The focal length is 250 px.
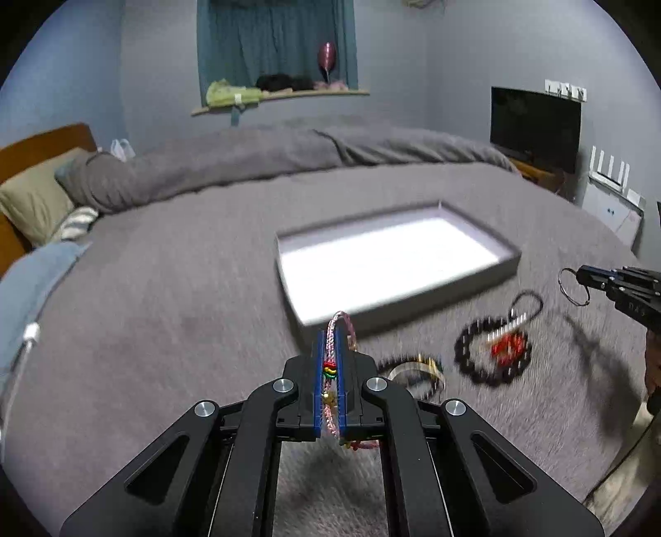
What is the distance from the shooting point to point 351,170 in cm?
72.5

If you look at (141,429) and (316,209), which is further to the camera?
(316,209)

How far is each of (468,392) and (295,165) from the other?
2.412 ft

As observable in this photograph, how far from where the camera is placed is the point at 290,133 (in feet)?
2.786

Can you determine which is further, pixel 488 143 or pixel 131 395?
pixel 488 143

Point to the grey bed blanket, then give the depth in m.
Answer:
(165, 310), 0.283 m

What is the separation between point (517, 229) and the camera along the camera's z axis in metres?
0.381

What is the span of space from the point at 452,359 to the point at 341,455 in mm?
126

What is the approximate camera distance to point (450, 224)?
0.399 metres

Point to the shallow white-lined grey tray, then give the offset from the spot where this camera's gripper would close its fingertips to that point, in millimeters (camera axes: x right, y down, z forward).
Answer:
[510, 266], offset (231, -43, 136)

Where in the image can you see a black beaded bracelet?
(471, 366)

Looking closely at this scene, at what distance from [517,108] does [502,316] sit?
166.3 cm

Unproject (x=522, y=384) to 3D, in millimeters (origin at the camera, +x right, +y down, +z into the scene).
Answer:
(166, 97, 158)

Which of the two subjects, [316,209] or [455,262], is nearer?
[455,262]

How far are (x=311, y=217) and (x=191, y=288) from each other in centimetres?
25.4

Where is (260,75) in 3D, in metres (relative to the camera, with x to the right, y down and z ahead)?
(-0.748, -2.091, 2.026)

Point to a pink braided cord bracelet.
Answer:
(330, 345)

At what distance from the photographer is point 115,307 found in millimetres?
288

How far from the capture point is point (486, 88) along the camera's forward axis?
49.12 inches

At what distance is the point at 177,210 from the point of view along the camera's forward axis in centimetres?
58.3

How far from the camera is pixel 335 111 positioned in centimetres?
201.1
